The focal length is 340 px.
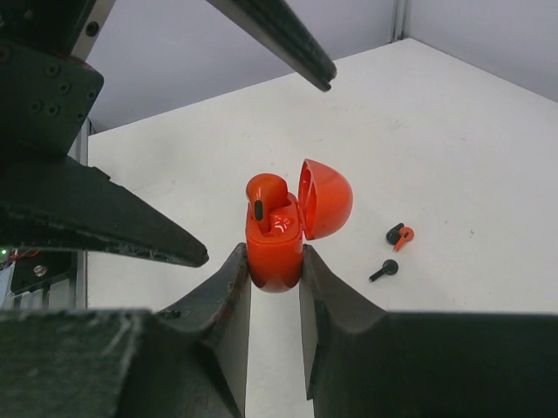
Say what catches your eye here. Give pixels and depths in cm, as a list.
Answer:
- table (453, 131): 49.3 cm
- red-and-black bud (395, 234): 36.6 cm
- black bud (383, 270): 33.7 cm

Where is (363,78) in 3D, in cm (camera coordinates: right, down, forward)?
(15.6, -25.0, 63.5)

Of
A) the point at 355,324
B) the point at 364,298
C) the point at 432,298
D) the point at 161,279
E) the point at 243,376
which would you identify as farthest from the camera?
the point at 161,279

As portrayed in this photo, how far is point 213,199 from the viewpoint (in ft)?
1.487

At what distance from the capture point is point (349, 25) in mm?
760

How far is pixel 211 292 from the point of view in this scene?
9.1 cm

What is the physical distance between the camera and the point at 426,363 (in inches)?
1.28

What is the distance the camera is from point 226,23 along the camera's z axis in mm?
662

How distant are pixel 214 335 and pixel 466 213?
0.393 meters

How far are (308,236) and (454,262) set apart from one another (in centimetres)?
28.5

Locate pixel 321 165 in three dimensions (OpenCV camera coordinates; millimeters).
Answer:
(15, -17, 125)

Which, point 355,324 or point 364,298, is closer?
point 355,324

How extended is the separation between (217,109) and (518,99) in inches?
19.62

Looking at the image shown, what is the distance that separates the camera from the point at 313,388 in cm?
9.8

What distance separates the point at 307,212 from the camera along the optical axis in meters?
0.116

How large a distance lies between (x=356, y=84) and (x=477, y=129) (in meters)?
0.229

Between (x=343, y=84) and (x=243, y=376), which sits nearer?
(x=243, y=376)

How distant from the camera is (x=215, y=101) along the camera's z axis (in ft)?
2.122
